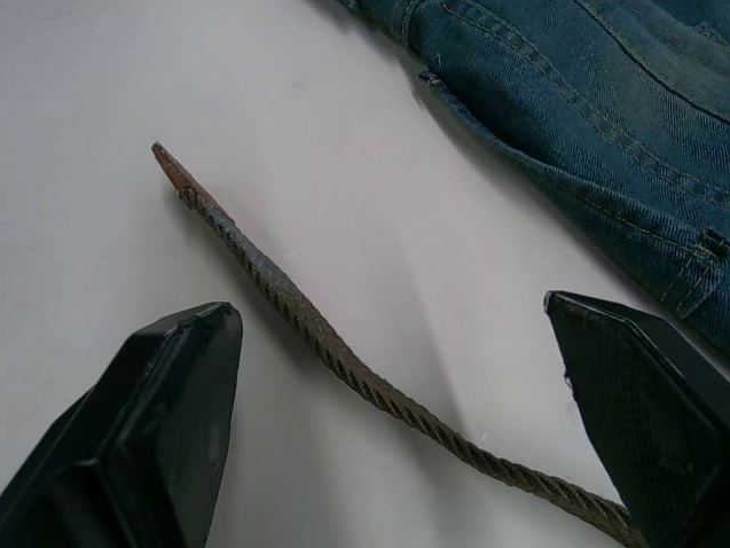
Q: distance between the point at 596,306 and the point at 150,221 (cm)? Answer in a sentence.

distance from the point at 596,306 to the point at 150,221 is roughly 13.1cm

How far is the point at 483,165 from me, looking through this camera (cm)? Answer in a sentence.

Measured from the camera, the point at 483,165 is 18.2cm away.

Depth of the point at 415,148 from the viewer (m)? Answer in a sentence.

Along the camera's viewing axis, the point at 415,148 is 0.182m out.

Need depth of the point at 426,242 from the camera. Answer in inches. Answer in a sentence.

From where the picture was taken, the point at 426,242 is about 6.2in away.

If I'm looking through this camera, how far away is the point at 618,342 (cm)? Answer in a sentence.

The distance from the camera to the point at 618,342 is 7.3cm.

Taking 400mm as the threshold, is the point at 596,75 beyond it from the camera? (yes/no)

No.

